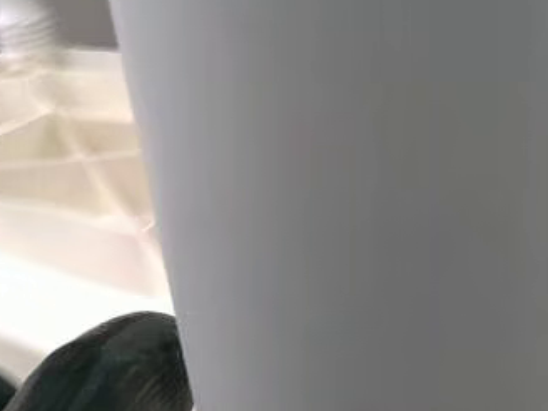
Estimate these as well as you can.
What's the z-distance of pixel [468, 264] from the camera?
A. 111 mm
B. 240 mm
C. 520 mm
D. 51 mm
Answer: D. 51 mm
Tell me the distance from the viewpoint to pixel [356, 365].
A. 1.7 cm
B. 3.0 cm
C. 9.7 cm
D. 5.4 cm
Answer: D. 5.4 cm
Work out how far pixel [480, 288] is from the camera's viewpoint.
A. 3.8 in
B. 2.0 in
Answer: B. 2.0 in
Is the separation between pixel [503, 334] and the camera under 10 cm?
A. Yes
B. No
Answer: A. Yes
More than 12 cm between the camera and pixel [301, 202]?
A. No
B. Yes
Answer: A. No
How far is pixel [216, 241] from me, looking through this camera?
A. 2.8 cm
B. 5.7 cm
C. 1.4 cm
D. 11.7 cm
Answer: B. 5.7 cm
